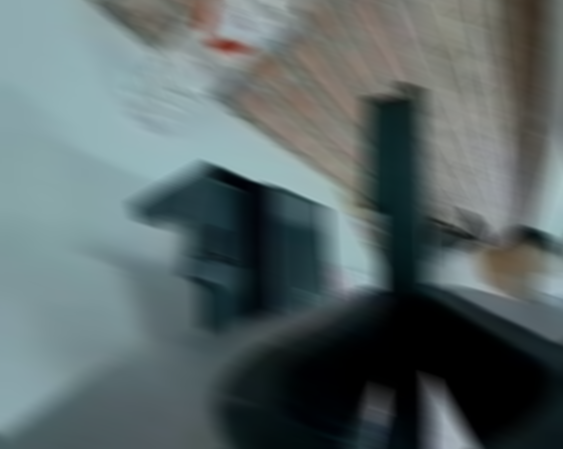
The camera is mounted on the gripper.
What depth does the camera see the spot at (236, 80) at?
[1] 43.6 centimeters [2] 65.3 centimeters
1
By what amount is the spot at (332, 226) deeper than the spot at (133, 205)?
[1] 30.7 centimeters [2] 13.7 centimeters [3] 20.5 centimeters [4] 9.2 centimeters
1
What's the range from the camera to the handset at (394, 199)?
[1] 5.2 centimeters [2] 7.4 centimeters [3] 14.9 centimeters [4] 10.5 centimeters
4
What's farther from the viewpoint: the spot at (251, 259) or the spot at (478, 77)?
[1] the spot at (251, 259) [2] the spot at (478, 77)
2
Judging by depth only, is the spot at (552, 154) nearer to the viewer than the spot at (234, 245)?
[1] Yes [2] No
2
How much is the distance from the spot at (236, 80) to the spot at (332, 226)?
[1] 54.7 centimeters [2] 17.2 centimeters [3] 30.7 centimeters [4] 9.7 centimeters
3
